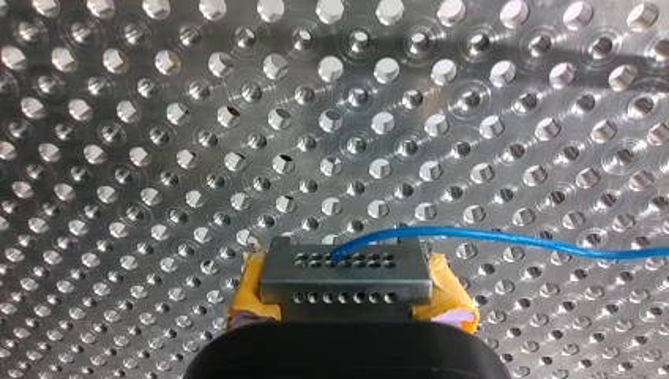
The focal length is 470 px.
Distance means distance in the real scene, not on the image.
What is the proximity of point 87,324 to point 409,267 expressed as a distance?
0.723ft

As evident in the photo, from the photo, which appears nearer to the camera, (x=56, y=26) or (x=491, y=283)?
(x=56, y=26)

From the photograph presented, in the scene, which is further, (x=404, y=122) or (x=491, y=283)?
(x=491, y=283)

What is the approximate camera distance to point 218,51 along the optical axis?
17.0 cm

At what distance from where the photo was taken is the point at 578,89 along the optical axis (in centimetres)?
16.6

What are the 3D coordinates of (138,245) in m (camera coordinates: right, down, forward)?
(-0.095, 0.020, 0.227)

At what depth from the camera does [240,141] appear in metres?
0.190

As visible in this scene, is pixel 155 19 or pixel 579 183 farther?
pixel 579 183

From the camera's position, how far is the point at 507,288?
0.728ft

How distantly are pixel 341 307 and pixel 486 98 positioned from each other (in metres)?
0.099

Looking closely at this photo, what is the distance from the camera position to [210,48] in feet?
0.559

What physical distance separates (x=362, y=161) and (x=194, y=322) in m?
0.135

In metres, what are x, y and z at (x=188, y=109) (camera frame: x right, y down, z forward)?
(-0.057, -0.036, 0.185)

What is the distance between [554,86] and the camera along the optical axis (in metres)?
0.166

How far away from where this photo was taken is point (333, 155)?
0.623 ft

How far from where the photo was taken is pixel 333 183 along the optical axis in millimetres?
198

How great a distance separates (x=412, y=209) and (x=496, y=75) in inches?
2.48
